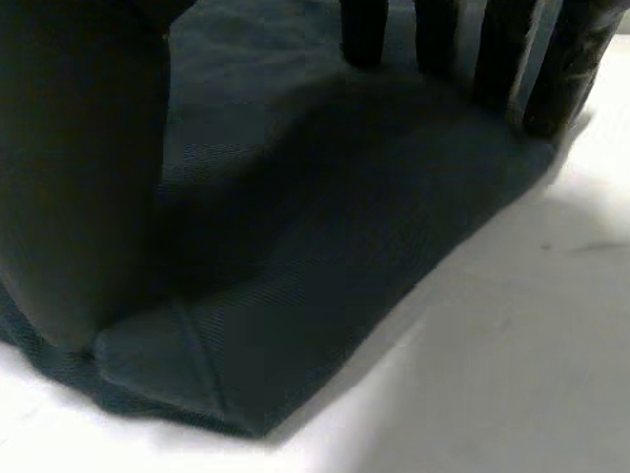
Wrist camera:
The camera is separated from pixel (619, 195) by 16.8 centimetres.
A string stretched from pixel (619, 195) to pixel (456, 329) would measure 9.9 centimetres.
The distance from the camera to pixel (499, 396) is 9.4 centimetres.
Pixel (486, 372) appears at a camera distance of 10.0 centimetres.
